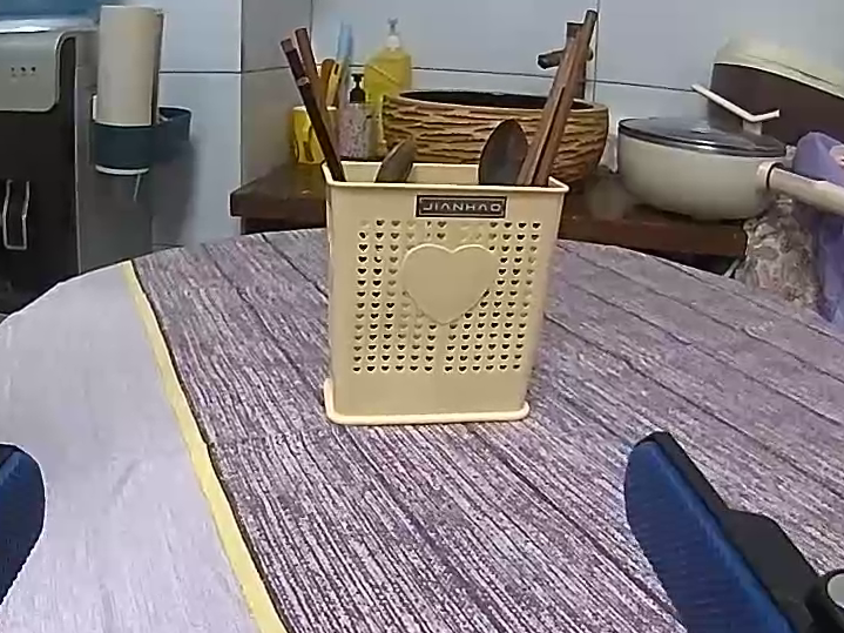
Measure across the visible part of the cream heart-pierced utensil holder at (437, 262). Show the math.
Real size ~ 13.1 cm
Edge pixels: (330, 292), (545, 295)
Size in pixels = sqrt((545 - 330)**2 + (295 - 292)**2) = 215 px
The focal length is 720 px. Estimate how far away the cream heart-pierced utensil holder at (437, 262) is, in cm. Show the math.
Depth = focal length * real size / size in pixels = 720 * 13.1 / 215 = 43.9 cm
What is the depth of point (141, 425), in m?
0.423
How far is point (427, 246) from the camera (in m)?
0.408
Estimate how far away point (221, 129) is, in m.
1.150
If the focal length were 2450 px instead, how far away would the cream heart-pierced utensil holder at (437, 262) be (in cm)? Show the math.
Depth = focal length * real size / size in pixels = 2450 * 13.1 / 215 = 149.3 cm
